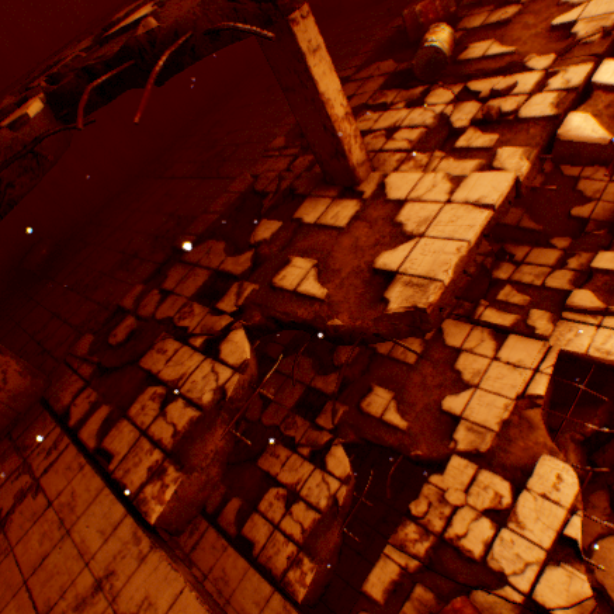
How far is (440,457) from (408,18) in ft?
25.0

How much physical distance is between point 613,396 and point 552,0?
21.7ft

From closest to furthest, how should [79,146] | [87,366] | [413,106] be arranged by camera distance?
[87,366] → [413,106] → [79,146]

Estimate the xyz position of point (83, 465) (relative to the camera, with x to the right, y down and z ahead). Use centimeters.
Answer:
(-257, 183, 503)

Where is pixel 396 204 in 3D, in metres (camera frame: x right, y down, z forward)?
(1.11, -1.27, 5.68)

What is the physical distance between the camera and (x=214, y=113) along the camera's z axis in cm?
1223

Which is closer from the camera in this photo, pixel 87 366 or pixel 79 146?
pixel 87 366

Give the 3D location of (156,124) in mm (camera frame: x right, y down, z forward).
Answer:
(-3981, -4798, 11861)

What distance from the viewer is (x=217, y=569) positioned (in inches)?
265

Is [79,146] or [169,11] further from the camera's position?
[79,146]

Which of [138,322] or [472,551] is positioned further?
[138,322]

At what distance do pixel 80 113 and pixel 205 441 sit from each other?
123 inches

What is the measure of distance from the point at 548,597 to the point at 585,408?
402 cm

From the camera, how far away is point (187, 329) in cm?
592

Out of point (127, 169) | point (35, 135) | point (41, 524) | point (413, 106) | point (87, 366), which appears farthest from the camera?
point (127, 169)

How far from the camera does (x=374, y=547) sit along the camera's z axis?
29.1 feet

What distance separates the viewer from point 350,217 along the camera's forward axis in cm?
587

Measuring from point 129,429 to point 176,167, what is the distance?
289 inches

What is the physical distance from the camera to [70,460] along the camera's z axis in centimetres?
519

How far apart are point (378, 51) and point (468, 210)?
20.6ft

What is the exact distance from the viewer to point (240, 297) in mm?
5757

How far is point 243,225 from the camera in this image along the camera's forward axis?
7.21 m

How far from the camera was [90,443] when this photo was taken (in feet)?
17.2
